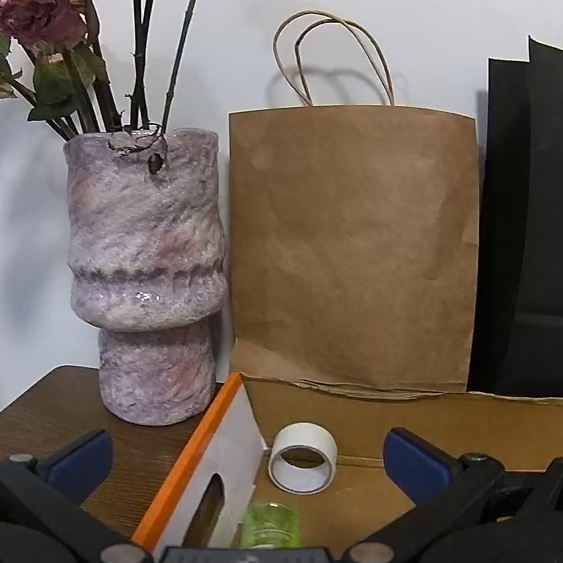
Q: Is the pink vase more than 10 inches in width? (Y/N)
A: N
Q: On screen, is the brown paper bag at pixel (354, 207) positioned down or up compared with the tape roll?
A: up
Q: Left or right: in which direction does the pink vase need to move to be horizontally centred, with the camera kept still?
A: right
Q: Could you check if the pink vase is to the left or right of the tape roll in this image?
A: left
